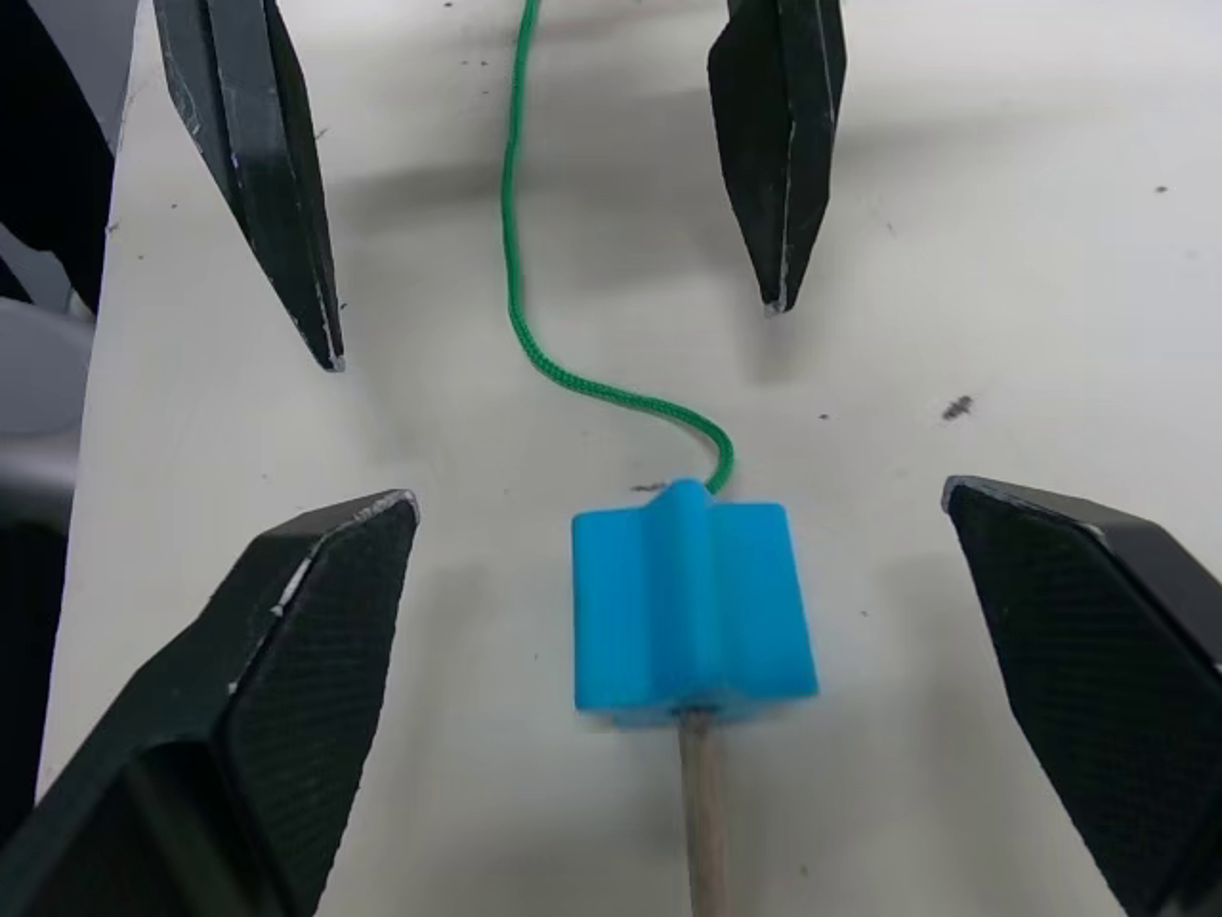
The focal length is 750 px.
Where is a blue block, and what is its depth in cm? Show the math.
Position in the image: (690, 619)
Edge pixels: (681, 480), (697, 705)
Apparent span = sqrt((697 - 681)**2 + (705 - 480)**2) = 226 px
Physical span ~ 3.1 cm
Depth = focal length * physical span / apparent span = 750 * 3.1 / 226 = 10.3 cm
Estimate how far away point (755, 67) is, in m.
0.123
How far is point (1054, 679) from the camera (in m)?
0.079
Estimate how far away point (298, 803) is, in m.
0.063
